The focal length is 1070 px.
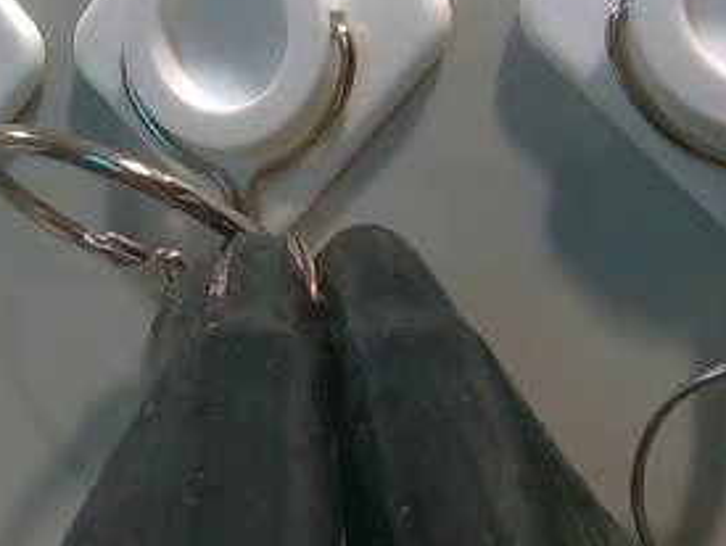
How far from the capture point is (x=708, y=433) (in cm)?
11.4

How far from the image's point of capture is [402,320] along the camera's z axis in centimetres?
7.9

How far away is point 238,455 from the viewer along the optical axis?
0.064 m

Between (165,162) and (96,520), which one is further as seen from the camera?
(165,162)

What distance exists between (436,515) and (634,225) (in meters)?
0.059

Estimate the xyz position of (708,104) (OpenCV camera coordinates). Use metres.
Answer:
(0.031, -0.015, 0.101)

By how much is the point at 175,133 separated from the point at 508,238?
0.132 ft

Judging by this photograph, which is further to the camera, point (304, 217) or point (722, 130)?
point (304, 217)

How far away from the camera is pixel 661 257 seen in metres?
0.113

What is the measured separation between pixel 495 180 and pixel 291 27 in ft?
0.092

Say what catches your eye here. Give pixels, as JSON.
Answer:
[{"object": "silver metal key ring", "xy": [80, 193]}]

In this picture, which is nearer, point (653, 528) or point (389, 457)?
point (389, 457)

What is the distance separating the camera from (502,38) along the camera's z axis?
0.116m

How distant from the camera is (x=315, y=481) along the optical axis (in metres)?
0.065

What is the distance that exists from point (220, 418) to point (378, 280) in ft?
0.090

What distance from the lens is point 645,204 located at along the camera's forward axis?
11.3cm

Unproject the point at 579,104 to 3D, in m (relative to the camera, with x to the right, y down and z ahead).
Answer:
(0.022, -0.018, 0.115)

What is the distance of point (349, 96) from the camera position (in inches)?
4.79
